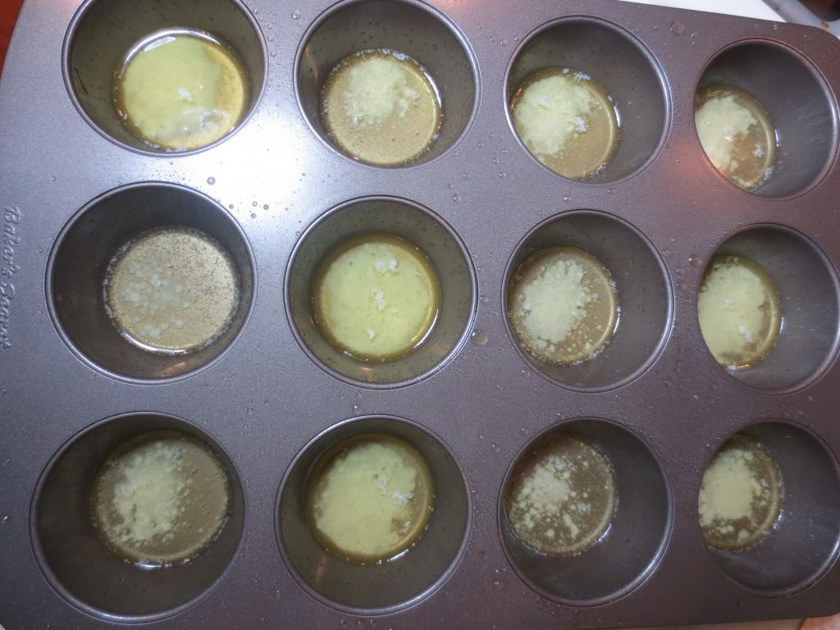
Before I pick it up, is the melted butter at (160, 498) wider than 9 cm? Answer yes or no.
no
From this vantage point, how far off is the melted butter at (160, 498)?
~24.9 cm
